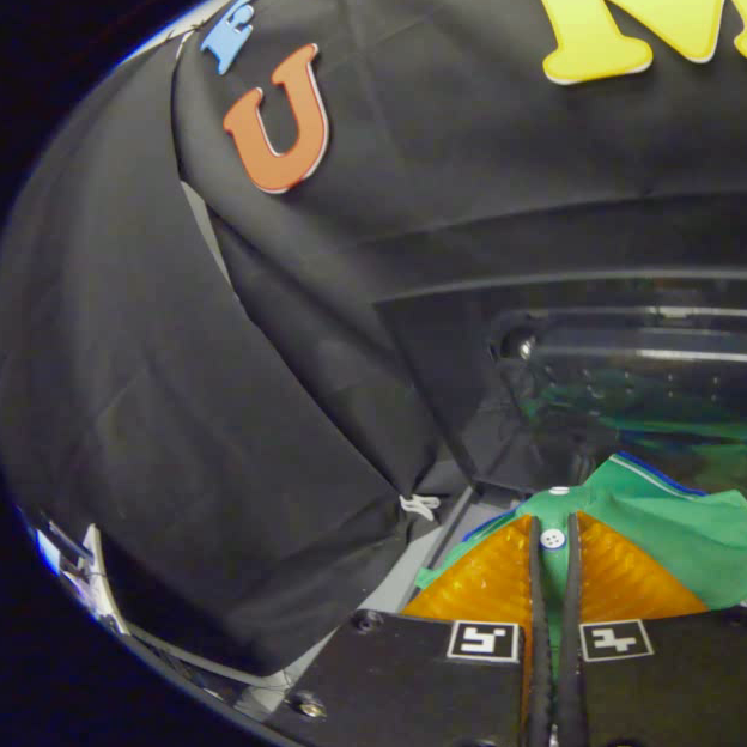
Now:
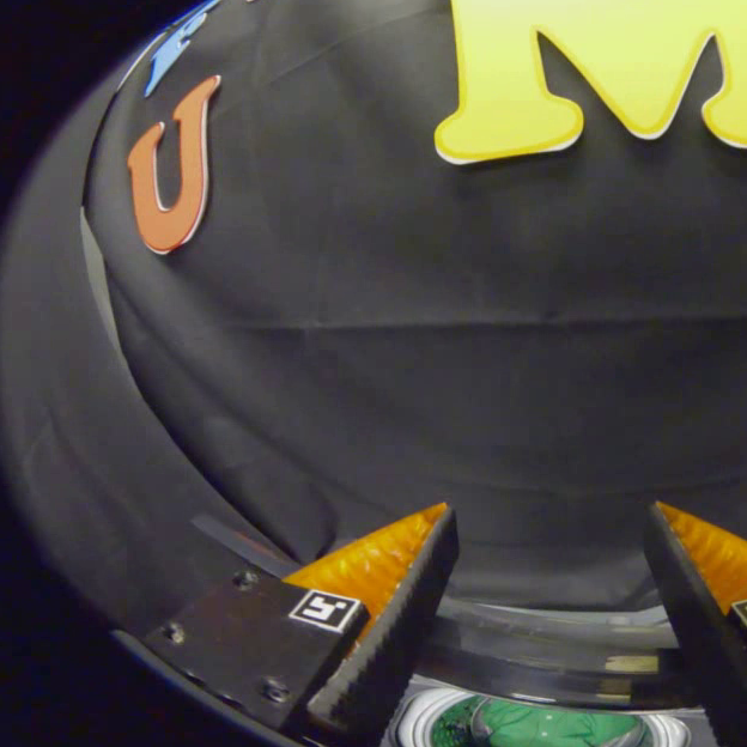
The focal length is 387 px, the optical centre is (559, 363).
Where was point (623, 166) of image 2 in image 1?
[686, 82]
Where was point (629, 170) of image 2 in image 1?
[691, 84]
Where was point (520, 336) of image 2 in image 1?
[626, 213]
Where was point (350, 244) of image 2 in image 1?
[476, 152]
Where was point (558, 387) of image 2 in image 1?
[661, 257]
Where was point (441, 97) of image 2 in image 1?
[541, 41]
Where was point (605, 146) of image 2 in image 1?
[670, 69]
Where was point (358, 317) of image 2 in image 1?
[485, 211]
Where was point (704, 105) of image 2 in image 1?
[735, 39]
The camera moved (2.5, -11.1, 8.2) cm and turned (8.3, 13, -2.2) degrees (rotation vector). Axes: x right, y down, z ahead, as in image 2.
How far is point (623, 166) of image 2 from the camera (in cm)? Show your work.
In image 1: (686, 82)
Lens distortion: too large to triangulate
Depth by eye ~ 26.9 cm
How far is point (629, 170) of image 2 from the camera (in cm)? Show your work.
In image 1: (691, 84)
Lens distortion: too large to triangulate
Depth by eye ~ 27.1 cm
